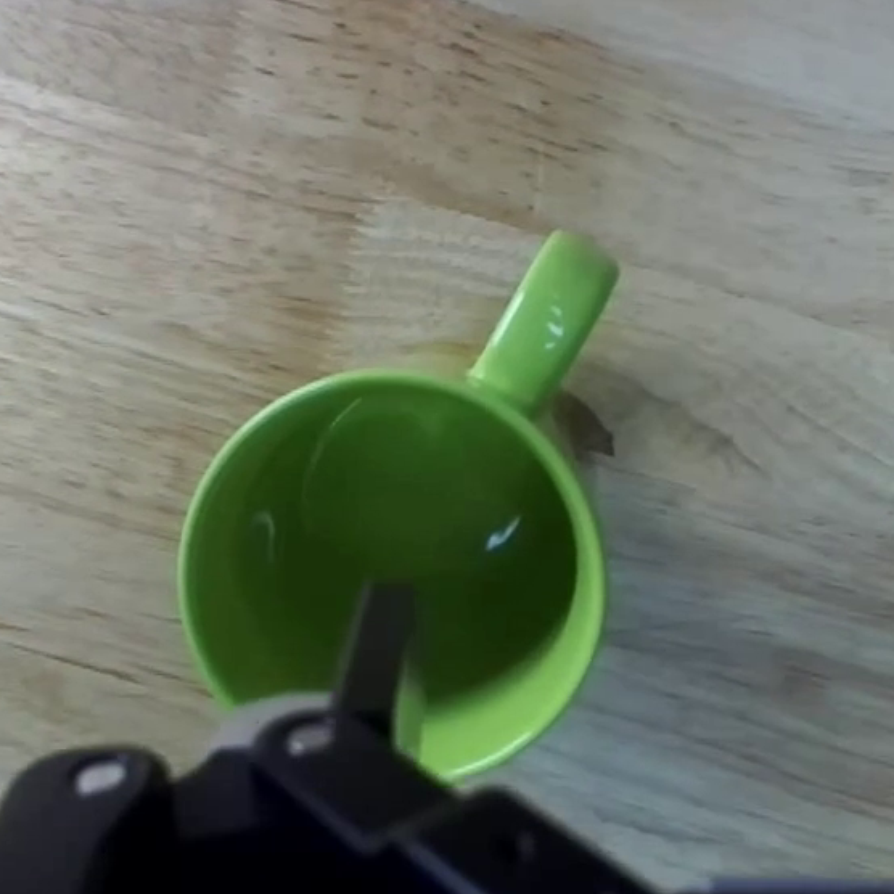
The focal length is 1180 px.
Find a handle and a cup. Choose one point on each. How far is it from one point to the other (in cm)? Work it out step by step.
Handle: at (570, 280), depth ≈ 24.1 cm
Cup: at (397, 476), depth ≈ 32.5 cm
Difference across the image ≈ 5.9 cm
Depth difference = 32.5 − 24.1 = 8.4 cm
Total distance = √(difference across the image² + depth difference²) = √(5.9² + 8.4²) = 10.3 cm
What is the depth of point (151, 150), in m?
0.315
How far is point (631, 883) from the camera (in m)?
0.089
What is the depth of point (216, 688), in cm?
23.6
